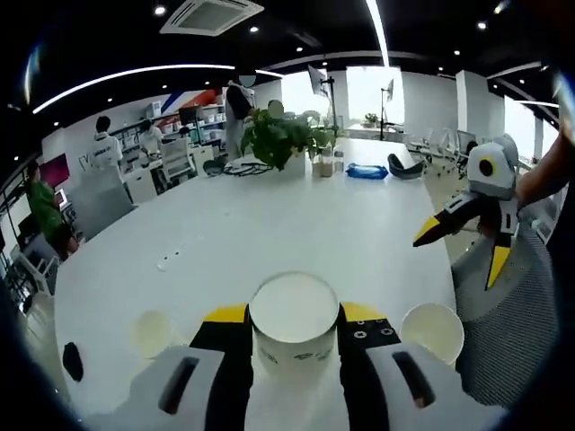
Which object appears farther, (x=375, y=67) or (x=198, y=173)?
(x=375, y=67)

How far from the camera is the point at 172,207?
2.188 feet

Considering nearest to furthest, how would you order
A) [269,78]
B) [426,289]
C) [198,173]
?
1. [426,289]
2. [198,173]
3. [269,78]

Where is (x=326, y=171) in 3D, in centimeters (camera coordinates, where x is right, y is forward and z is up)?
(14.6, 78.4, 18.1)

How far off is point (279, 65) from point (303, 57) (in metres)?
0.924

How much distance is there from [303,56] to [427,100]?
3611 mm

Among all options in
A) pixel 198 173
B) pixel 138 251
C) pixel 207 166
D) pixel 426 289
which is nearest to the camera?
pixel 426 289

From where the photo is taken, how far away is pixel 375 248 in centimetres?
37.0

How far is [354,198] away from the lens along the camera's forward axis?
0.583 metres

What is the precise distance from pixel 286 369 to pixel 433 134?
5838 mm

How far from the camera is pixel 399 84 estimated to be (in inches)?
147.85

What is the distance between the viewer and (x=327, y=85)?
198.3 cm

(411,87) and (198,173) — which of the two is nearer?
(198,173)

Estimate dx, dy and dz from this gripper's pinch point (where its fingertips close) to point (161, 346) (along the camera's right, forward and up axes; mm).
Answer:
(-145, 11, -98)

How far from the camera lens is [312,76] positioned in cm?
163.6

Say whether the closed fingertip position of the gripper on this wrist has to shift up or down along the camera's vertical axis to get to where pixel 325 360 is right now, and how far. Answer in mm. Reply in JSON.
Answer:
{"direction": "down", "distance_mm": 53}

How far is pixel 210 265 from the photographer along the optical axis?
368 mm

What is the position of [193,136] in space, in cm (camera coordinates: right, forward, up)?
(-215.4, 350.1, 169.7)

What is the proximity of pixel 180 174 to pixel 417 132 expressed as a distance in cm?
568.0

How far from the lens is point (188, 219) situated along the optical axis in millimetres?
564

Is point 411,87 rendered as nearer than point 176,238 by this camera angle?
No

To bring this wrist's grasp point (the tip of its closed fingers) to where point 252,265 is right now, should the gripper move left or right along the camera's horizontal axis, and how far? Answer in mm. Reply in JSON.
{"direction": "left", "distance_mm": 76}

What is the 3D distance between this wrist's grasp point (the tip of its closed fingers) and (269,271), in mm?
232

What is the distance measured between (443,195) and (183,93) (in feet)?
23.338

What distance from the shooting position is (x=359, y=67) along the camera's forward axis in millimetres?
3991

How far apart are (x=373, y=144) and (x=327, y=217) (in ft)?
4.462

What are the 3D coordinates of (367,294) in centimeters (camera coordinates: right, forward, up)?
(12.3, 27.6, -13.1)
